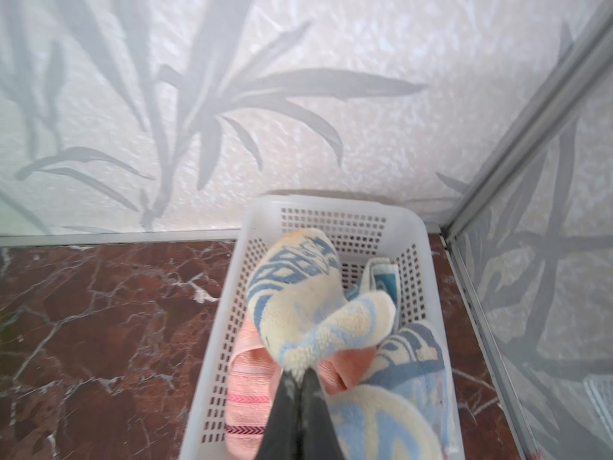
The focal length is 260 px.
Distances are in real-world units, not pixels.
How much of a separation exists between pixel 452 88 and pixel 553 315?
0.305 meters

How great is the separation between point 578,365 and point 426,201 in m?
0.279

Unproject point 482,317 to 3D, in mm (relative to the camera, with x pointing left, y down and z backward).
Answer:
(-308, 144, -469)

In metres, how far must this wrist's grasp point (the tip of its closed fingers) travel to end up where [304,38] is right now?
0.297

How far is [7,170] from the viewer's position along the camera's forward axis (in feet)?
1.241

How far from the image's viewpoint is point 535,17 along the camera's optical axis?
27.1 cm

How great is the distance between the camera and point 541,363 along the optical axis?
37.1cm

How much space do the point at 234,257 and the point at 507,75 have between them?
39.3cm

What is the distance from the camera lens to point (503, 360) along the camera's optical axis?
432 millimetres

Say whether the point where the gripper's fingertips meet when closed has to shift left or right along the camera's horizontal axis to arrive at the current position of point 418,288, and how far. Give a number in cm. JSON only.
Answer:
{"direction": "right", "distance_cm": 15.3}

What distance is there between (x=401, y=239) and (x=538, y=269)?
0.181 m

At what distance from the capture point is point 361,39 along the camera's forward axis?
276 mm

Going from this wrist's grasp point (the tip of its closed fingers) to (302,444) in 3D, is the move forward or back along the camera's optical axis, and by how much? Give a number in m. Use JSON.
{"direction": "back", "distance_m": 0.028}

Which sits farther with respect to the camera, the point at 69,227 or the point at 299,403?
the point at 69,227

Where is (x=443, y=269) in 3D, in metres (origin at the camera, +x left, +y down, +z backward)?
(-0.248, 0.068, -0.483)

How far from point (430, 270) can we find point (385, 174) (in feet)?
0.538

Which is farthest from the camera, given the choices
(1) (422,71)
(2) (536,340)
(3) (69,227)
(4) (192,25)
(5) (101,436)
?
(3) (69,227)

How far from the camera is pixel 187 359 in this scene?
0.379 metres

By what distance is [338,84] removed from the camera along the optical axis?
312mm

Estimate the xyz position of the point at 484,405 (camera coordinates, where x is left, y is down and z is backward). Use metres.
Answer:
(-0.247, 0.228, -0.370)

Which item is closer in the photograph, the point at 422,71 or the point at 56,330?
the point at 422,71

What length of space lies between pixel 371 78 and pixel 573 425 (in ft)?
1.534

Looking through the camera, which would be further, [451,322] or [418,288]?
[451,322]

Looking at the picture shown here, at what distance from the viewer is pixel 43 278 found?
439 mm

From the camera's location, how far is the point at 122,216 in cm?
47.9

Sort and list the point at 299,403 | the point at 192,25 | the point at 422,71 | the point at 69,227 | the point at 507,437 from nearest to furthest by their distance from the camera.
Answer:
the point at 299,403 → the point at 192,25 → the point at 422,71 → the point at 507,437 → the point at 69,227

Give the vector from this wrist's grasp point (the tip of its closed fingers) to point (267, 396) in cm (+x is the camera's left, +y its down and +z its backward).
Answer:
(4.1, 13.3, -20.9)
